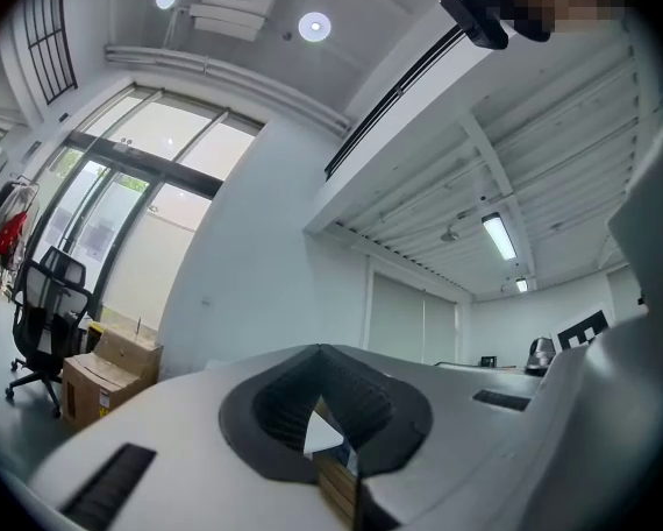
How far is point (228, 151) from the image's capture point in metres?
2.327

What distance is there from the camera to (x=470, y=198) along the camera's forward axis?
1.586 meters

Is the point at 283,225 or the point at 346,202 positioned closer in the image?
the point at 346,202

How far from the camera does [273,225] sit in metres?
2.068

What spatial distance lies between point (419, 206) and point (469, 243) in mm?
1291

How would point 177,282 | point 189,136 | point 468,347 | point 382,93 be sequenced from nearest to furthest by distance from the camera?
point 177,282, point 189,136, point 382,93, point 468,347

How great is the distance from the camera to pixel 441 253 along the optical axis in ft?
9.129

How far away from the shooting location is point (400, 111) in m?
0.969

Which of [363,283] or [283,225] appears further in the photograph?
[363,283]

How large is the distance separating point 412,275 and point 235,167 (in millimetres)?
3512

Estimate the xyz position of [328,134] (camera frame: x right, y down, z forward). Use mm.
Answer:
(-39, -2797, 3179)

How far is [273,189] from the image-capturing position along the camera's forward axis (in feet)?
7.194

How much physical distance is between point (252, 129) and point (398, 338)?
15.940ft

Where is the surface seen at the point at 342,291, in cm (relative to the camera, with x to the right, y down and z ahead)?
(14.9, 35.3, 234.4)

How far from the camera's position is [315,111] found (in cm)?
276.1

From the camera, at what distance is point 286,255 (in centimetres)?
206.1

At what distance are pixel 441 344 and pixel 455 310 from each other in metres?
1.334

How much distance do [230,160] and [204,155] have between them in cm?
45.0

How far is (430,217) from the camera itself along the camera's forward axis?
2016 mm

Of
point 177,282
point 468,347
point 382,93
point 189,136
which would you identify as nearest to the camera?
point 177,282

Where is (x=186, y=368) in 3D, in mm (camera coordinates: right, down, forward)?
(-1331, 992, 1225)

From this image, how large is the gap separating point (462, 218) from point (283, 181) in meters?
2.483
